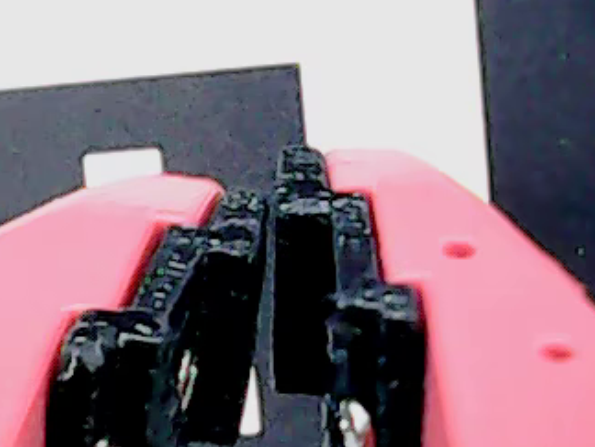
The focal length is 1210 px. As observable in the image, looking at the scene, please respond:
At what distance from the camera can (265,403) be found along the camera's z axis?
8.0 cm

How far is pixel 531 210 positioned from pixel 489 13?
1.3 centimetres

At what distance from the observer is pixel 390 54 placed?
0.251 ft

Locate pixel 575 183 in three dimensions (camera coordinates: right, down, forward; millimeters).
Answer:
(18, -3, 77)

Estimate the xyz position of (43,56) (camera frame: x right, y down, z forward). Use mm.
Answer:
(-16, -11, 77)

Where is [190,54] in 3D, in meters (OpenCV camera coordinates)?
(-0.007, -0.011, 0.077)

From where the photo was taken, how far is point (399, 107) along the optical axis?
7.7 centimetres

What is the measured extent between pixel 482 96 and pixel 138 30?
22 mm

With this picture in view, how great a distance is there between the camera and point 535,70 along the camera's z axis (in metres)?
0.076

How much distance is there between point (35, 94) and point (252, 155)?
1.5 cm

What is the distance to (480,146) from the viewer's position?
7.7 centimetres

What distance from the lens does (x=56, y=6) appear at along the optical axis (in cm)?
7.7

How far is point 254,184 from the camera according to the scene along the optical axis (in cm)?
7.8

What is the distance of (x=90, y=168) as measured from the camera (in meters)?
0.078

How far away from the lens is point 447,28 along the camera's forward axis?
76 millimetres
